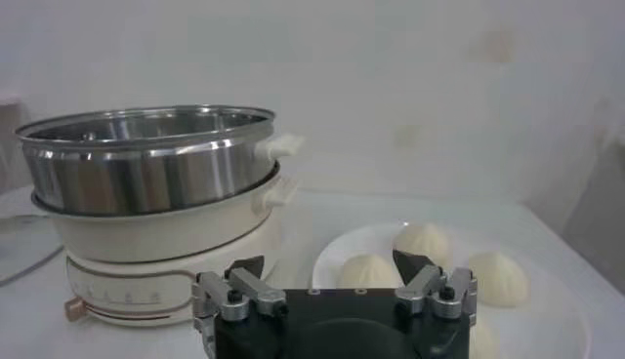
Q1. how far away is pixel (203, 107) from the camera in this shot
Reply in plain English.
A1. Relative to the camera, pixel (203, 107) sits at a depth of 55.7 cm.

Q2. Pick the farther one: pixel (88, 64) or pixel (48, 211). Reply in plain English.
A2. When pixel (88, 64) and pixel (48, 211) are compared by camera distance, the farther is pixel (88, 64).

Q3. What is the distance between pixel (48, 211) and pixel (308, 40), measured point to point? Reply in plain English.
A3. Measured in 3D, the distance from pixel (48, 211) to pixel (308, 40) is 56.0 cm.

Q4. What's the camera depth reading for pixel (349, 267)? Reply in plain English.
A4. In camera coordinates, pixel (349, 267) has a depth of 41.4 cm.

